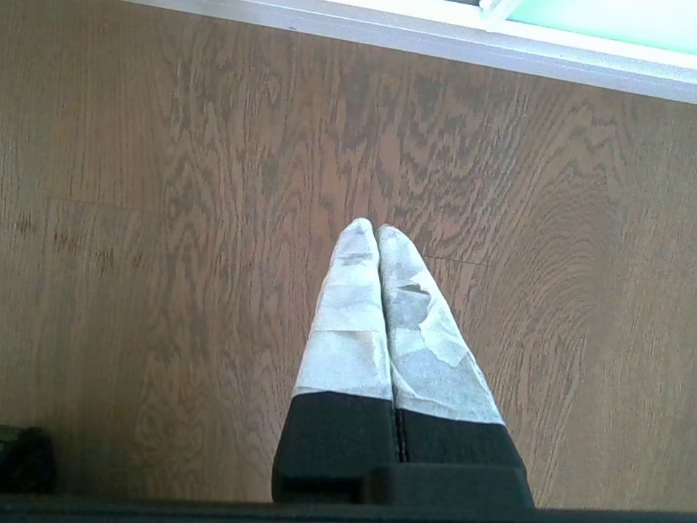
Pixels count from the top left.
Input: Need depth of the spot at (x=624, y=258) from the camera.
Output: Somewhere near 0.551 m.
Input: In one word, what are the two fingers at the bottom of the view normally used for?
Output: Grasping
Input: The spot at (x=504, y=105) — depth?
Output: 0.515 m or so.
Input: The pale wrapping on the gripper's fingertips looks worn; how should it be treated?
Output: Gently, without peeling it further.
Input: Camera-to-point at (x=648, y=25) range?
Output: The point at (x=648, y=25) sits about 0.399 m away.
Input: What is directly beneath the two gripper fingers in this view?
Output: A brown wood-grain surface is beneath the gripper fingers.
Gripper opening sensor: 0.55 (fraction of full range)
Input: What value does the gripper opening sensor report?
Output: 0.55 of full range
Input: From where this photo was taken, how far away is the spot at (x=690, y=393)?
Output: It's about 0.583 m away.
